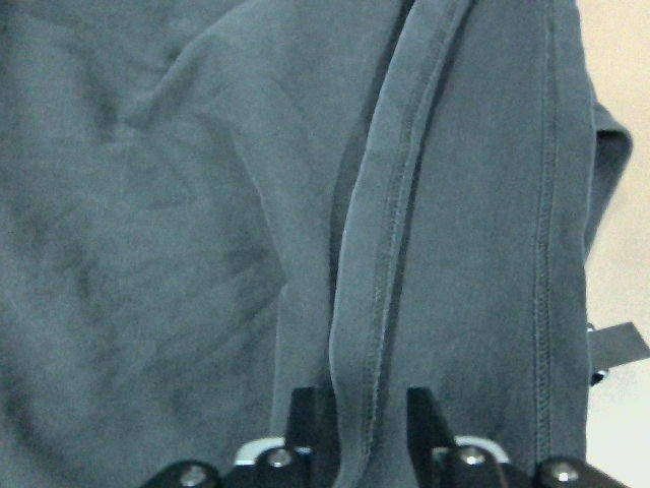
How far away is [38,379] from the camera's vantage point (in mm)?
172

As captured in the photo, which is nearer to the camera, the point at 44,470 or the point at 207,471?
the point at 207,471

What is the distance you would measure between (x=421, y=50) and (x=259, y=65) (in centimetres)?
7.7

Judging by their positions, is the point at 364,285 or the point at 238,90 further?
the point at 238,90

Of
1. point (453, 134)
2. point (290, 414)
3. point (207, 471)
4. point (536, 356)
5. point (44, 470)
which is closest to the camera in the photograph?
point (207, 471)

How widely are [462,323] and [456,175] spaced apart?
0.223 feet

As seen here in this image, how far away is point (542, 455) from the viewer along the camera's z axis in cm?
17.8

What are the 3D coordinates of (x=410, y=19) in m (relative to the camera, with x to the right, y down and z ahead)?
(0.041, -0.107, 0.226)

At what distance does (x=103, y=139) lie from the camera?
20.2 cm

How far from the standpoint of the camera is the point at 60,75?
0.686 feet

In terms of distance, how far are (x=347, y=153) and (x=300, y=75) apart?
4.3cm

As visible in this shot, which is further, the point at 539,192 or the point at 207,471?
the point at 539,192

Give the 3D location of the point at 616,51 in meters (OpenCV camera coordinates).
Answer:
(0.153, -0.100, 0.246)

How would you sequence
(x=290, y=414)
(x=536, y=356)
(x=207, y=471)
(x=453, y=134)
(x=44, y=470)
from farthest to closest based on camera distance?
(x=453, y=134)
(x=536, y=356)
(x=44, y=470)
(x=290, y=414)
(x=207, y=471)

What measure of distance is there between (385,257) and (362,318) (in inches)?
1.03

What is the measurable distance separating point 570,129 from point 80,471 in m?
0.244

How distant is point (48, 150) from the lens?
0.650ft

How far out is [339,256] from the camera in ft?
0.614

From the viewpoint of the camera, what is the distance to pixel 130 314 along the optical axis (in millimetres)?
185

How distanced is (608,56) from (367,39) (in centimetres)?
13.0

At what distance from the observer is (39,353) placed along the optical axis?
0.571 ft

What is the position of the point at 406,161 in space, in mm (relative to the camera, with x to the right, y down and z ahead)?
(34, -35, 201)

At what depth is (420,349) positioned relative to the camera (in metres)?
0.192
